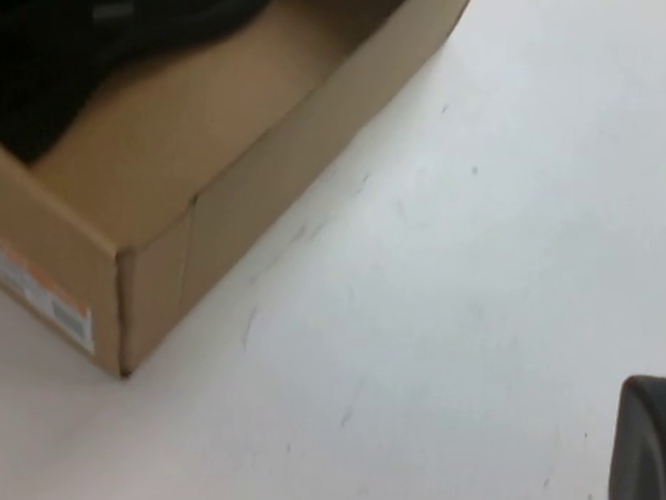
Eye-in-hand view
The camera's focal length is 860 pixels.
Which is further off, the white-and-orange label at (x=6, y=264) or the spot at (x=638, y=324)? The spot at (x=638, y=324), I'd say.
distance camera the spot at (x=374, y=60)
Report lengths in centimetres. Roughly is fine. The spot at (x=374, y=60) sits about 41 centimetres away.
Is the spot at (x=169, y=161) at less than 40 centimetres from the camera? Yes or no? No
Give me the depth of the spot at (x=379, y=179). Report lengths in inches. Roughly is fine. The camera is 20 inches from the spot at (x=379, y=179).
